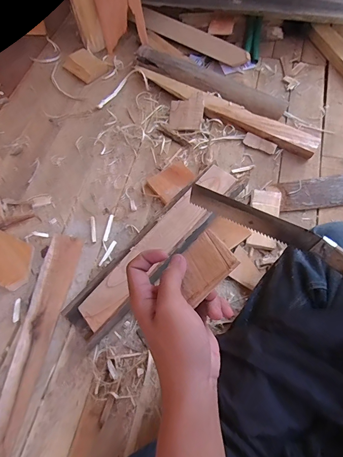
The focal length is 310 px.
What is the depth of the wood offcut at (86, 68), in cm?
90.0
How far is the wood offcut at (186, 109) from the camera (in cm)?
78.7
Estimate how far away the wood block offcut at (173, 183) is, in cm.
70.1
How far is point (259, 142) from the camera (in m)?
0.750
